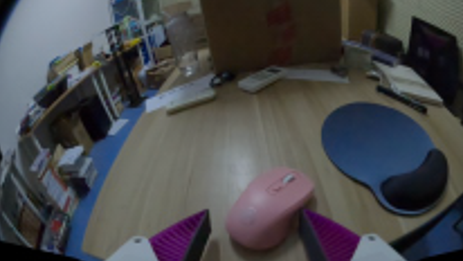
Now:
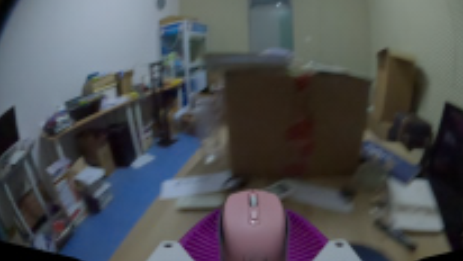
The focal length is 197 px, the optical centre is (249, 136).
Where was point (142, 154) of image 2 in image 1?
[116, 120]
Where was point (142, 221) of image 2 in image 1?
[130, 138]
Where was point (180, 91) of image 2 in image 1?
[141, 49]
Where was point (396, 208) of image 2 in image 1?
[392, 78]
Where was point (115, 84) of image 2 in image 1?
[77, 61]
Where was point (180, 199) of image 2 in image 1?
[168, 104]
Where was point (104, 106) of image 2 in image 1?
[70, 84]
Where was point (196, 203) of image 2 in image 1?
[186, 101]
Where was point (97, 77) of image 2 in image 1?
[59, 60]
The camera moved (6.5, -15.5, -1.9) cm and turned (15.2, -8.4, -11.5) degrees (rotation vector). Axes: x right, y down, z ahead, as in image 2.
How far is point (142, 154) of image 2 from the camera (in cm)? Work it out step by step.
In image 1: (116, 120)
Lens distortion: too large to triangulate
Estimated depth ≈ 231.0 cm
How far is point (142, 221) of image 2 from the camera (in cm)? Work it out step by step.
In image 1: (130, 138)
Lens distortion: too large to triangulate
Estimated depth ≈ 40.8 cm
